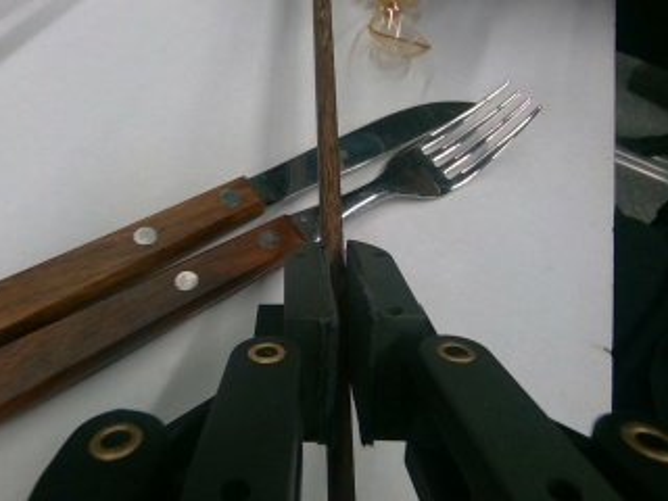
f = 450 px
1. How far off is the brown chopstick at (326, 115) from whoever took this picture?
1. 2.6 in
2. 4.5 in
2.
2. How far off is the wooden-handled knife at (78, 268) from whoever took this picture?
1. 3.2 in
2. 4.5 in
2.
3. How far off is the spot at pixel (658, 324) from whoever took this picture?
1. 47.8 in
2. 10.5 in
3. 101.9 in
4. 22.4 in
2.
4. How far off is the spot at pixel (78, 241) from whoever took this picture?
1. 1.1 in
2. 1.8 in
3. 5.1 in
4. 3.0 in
3.
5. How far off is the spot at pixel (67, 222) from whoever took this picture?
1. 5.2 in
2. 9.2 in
1.
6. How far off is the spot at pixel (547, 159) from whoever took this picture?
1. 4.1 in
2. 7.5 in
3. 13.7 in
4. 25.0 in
2.
